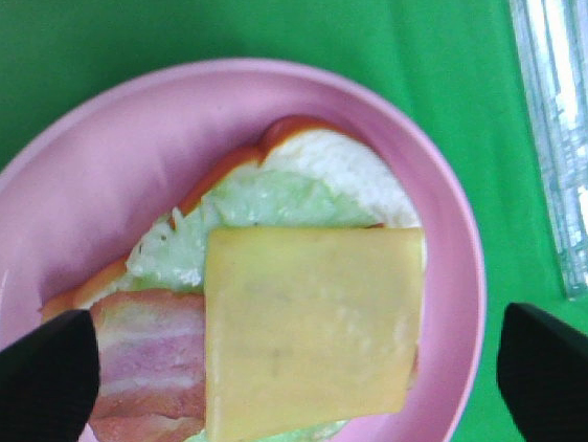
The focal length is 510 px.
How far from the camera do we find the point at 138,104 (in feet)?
0.55

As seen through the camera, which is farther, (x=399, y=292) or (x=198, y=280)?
(x=399, y=292)

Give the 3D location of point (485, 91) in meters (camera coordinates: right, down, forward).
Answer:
(0.091, -0.062, 0.245)

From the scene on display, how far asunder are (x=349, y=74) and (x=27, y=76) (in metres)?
0.12

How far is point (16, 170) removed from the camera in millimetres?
152

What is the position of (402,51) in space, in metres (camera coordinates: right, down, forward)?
(0.047, -0.074, 0.225)

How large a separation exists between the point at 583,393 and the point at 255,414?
0.13 metres

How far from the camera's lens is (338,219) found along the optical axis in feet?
0.65

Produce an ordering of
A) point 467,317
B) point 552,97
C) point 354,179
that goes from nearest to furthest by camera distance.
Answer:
point 354,179 < point 467,317 < point 552,97

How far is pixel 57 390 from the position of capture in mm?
102

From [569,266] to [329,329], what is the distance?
163mm

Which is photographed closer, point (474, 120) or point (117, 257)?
point (117, 257)

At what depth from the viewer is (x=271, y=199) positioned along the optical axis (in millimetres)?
184

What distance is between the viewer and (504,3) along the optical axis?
9.42 inches

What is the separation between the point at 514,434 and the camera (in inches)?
11.59

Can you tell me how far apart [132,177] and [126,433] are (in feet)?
0.29

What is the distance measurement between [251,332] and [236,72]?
91mm

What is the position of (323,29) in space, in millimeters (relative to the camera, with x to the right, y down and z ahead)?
(12, -78, 209)

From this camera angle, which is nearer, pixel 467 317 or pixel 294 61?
pixel 294 61

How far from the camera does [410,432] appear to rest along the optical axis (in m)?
0.24

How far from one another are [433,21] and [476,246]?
0.10 m

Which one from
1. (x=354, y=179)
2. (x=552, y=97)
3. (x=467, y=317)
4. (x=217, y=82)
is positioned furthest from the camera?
(x=552, y=97)

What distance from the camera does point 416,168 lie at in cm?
21.0
